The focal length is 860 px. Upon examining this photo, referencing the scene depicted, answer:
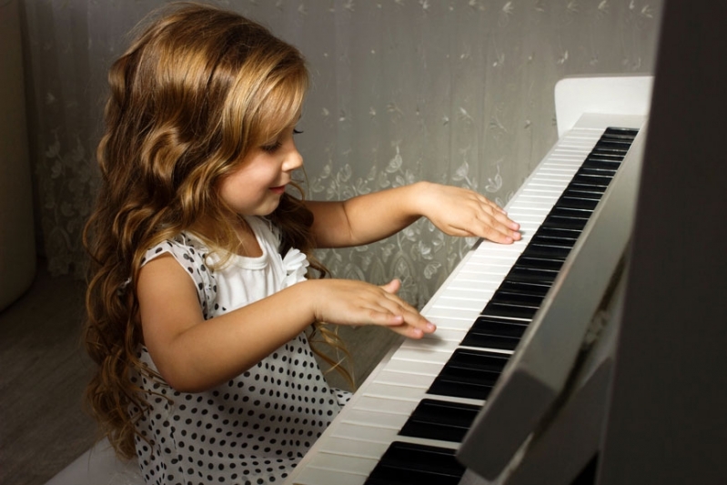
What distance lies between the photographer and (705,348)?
1.25 ft

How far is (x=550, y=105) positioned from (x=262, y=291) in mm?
1361

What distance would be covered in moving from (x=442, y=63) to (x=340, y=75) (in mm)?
317

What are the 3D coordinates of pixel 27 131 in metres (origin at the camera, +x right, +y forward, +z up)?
(-1.14, 2.92, 0.38)

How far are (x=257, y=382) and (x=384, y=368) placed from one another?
42cm

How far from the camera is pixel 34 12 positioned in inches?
110

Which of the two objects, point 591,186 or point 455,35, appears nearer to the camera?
point 591,186

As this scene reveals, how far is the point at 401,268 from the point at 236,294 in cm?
149

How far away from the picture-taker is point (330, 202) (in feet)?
4.99

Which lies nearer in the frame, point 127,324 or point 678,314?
point 678,314

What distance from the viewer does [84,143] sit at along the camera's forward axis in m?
2.91

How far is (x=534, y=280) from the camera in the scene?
1.05 metres

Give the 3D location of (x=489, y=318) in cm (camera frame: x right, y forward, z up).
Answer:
(14, 96, -8)

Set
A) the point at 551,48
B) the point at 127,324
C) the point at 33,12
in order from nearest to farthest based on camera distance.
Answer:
the point at 127,324 → the point at 551,48 → the point at 33,12

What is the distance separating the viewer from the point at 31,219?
2.79 metres

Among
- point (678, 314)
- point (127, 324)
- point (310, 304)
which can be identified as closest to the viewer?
point (678, 314)

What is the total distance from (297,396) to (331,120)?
4.80 feet

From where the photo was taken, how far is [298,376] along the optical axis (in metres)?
1.29

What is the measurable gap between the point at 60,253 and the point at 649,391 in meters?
2.87

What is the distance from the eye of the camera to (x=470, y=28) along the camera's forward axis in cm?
237

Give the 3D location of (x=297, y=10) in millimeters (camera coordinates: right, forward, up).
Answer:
(-194, 2531, 685)

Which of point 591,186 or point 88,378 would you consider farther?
point 88,378

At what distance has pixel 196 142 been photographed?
1.17 m
